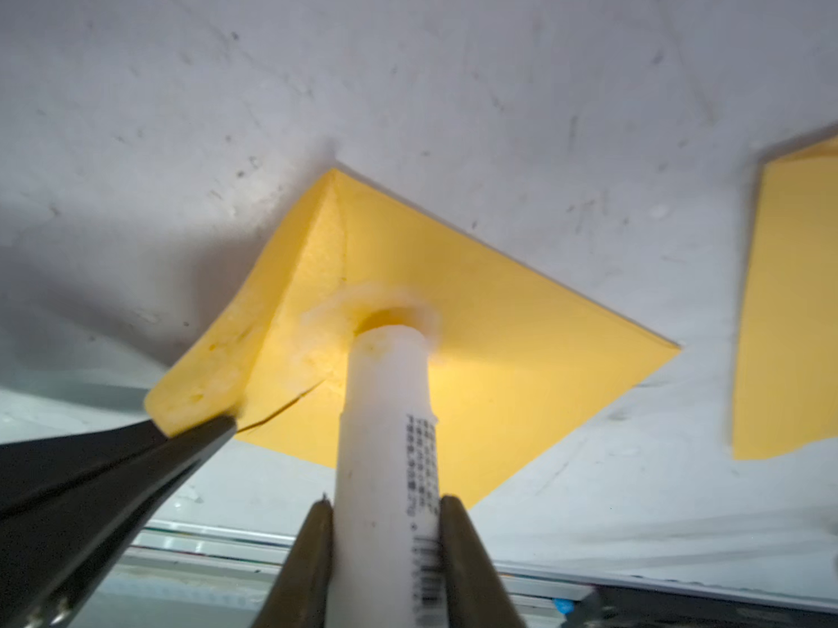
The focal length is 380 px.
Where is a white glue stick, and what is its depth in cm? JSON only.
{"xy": [386, 591], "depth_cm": 6.9}
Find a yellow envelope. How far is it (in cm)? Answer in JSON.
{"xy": [537, 358], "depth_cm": 11.7}
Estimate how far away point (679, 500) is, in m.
0.162
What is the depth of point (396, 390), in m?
0.095
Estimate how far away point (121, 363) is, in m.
0.129
